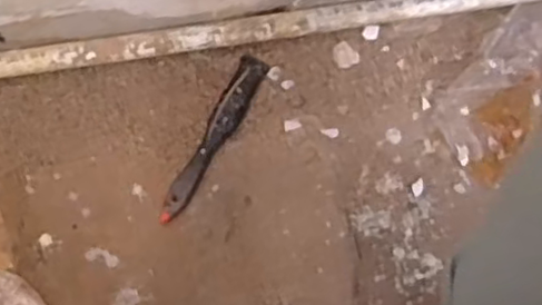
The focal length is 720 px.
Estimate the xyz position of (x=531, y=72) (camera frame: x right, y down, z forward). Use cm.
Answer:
(25.5, -7.9, 73.6)

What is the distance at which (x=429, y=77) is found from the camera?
0.719 metres

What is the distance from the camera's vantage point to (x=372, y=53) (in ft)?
2.324

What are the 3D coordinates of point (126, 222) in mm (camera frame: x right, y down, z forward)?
(-131, 63, 647)

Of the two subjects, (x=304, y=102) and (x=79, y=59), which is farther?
(x=304, y=102)

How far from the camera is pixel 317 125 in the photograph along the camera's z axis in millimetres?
682

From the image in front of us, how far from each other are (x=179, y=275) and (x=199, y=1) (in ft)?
0.786

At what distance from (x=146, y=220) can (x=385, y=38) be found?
289mm

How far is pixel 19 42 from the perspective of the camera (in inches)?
23.95

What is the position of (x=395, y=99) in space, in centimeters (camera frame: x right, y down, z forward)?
(11.9, -5.1, 71.0)

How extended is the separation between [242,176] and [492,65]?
0.844 ft

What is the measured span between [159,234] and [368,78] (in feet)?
0.817

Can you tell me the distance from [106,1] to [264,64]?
175mm

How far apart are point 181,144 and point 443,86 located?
0.851 ft

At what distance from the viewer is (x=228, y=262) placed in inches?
25.41

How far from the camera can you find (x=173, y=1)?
1.934 feet

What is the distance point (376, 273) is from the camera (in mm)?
670

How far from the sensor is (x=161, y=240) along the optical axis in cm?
64.5

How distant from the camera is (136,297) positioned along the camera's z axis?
2.083 feet
